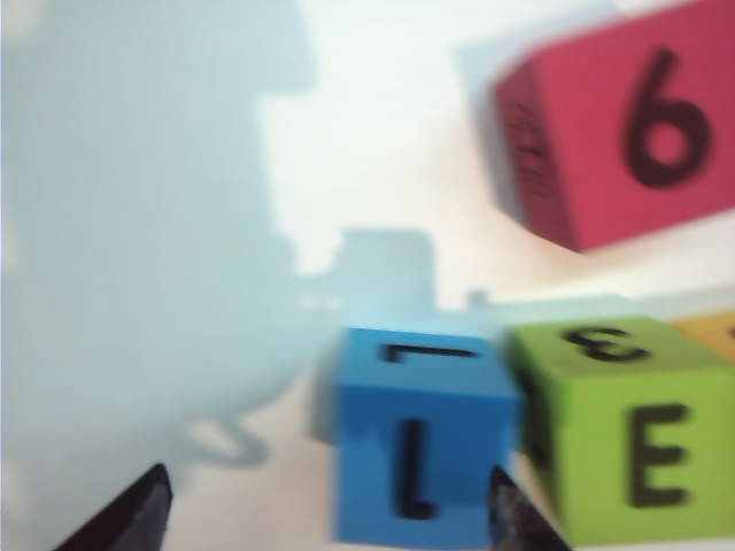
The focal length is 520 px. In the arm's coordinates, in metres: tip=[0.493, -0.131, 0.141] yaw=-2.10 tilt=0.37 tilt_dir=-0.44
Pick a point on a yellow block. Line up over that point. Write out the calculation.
Yellow block: at (713, 330)
Spot straight below the gripper: (346, 403)
Error right in the image ≈ 0.116 m
Error up in the image ≈ 0.013 m
Image right, in the arm's axes = (cos(yaw), sin(yaw)) = (cos(-2.10), sin(-2.10)) = (-0.505, -0.863)
Image up, in the arm's axes = (-sin(yaw), cos(yaw)) = (0.863, -0.505)
Move = error right · image right + error up · image up = 0.116 · (-0.505, -0.863) + 0.013 · (0.863, -0.505) = (-0.047, -0.107) m
Goal = tip + move = (0.493, -0.131) + (-0.047, -0.107) = (0.446, -0.238) m
Distance to move = √((-0.047)² + (-0.107)²) = 0.117 m
Already lined up (within 0.02 m)? 0.117 ≥ 0.02, so no
